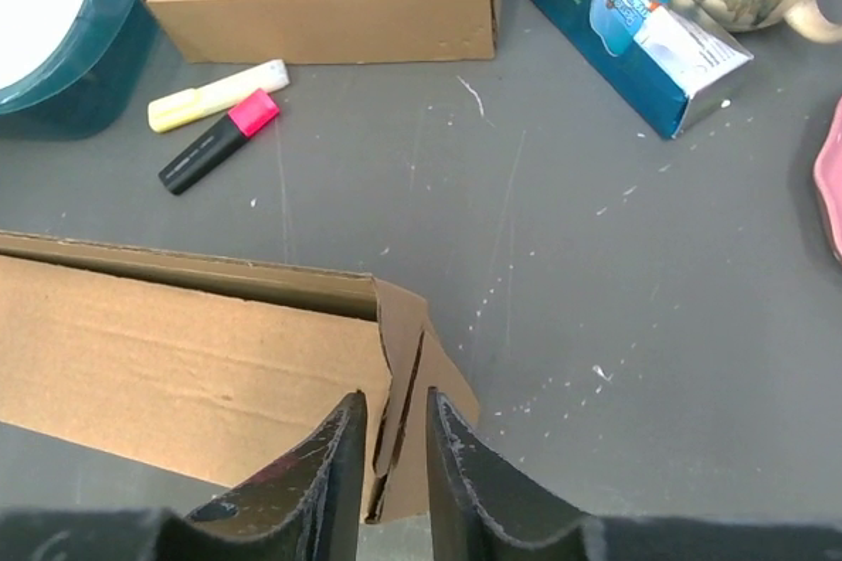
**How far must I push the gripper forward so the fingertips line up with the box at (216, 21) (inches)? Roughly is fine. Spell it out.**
Fourteen inches.

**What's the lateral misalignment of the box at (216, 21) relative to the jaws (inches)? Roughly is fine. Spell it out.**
Left: six inches.

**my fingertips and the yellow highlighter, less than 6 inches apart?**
No.

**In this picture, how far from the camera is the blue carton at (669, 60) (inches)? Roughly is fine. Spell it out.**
Thirteen inches.

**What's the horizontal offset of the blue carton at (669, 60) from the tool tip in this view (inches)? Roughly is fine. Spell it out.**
Right: six inches.

